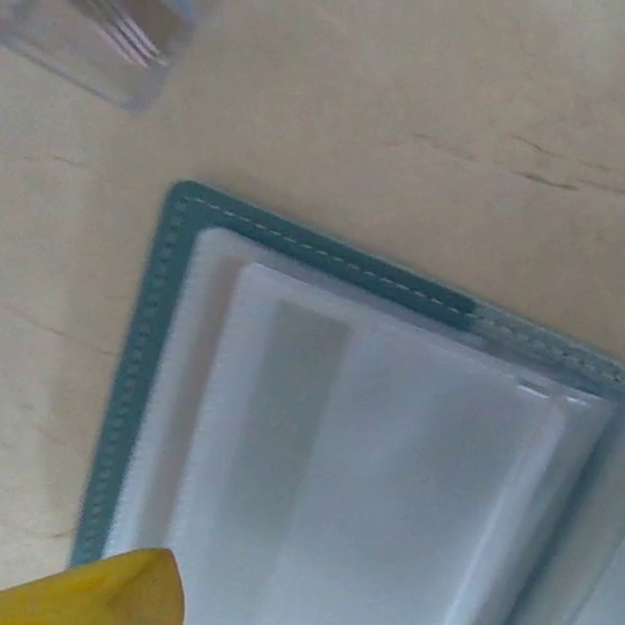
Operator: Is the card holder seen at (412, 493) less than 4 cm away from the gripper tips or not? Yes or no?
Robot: yes
